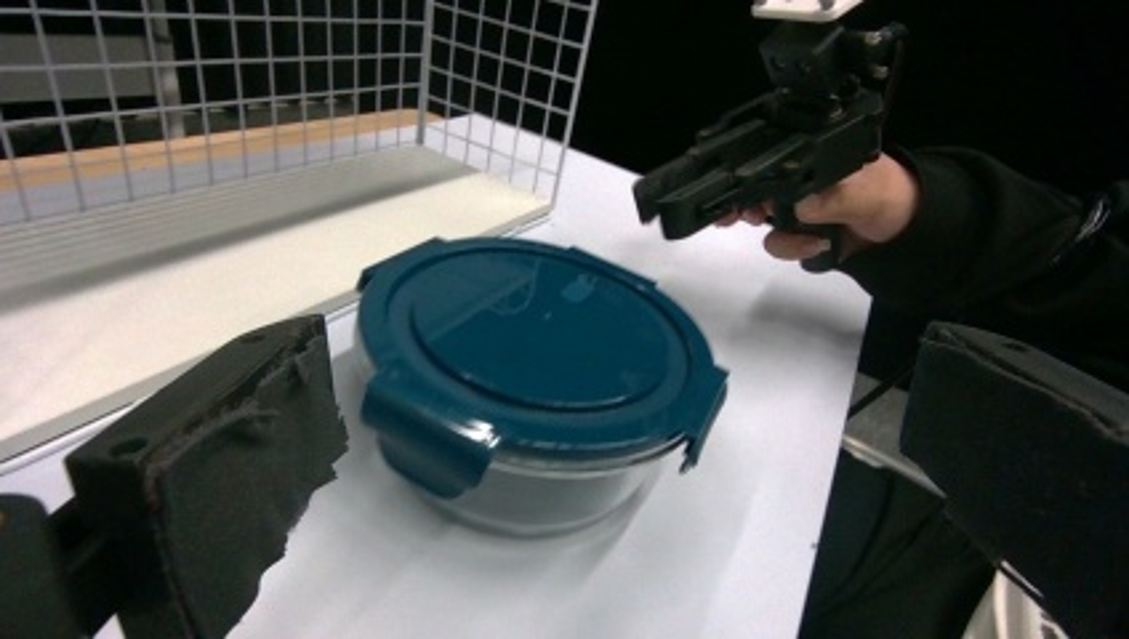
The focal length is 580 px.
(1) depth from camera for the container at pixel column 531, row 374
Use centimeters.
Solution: 20.9 cm
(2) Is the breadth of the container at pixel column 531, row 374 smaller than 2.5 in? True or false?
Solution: False
